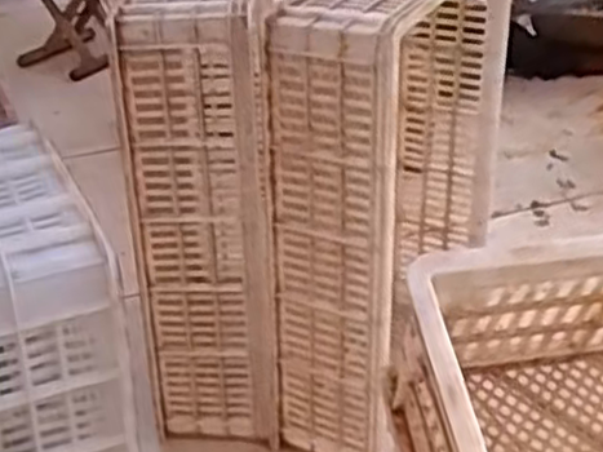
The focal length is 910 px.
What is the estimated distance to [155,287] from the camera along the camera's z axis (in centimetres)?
119.2

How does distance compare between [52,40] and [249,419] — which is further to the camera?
[52,40]

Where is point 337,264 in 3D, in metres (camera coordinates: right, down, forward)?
(0.043, 0.046, 1.111)

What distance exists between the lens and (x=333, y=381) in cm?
120.3

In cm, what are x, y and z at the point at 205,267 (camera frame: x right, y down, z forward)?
(-12.4, 5.4, 117.0)

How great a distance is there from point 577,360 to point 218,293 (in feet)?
1.75

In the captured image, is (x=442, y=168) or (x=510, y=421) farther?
(x=442, y=168)

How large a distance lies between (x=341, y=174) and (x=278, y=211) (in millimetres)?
100

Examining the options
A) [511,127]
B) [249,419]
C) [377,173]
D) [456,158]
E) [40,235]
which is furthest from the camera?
[511,127]

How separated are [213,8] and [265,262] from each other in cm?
32.7

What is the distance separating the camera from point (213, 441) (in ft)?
4.29

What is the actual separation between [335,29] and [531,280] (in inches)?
16.23

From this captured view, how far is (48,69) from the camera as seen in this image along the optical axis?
8.840 ft

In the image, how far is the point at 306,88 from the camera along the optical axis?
1006 millimetres

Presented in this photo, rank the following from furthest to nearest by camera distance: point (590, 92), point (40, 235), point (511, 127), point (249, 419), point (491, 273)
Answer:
point (590, 92)
point (511, 127)
point (249, 419)
point (40, 235)
point (491, 273)

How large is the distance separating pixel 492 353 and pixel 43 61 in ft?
7.39

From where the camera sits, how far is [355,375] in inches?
46.61

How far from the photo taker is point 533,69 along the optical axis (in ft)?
9.13

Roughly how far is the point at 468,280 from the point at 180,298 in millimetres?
625

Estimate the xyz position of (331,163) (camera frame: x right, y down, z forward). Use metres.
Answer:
(0.033, -0.072, 1.041)

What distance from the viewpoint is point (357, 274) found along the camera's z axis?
110.3 centimetres

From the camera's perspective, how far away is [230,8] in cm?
99.6

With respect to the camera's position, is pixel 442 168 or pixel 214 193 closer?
pixel 214 193
